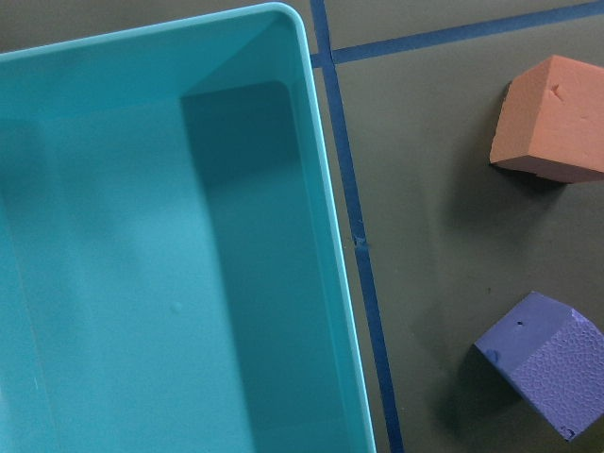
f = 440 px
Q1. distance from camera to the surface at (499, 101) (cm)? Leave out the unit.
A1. 31.6

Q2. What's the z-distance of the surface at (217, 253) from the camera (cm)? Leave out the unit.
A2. 32.4

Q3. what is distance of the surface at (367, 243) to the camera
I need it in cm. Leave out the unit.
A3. 32.5

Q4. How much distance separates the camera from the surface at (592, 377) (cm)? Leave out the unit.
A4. 27.4

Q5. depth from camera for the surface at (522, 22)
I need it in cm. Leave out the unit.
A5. 31.2

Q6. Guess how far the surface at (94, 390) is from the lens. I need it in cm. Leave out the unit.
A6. 33.2

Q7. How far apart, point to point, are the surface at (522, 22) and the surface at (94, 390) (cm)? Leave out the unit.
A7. 41.5

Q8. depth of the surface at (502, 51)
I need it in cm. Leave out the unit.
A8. 31.4

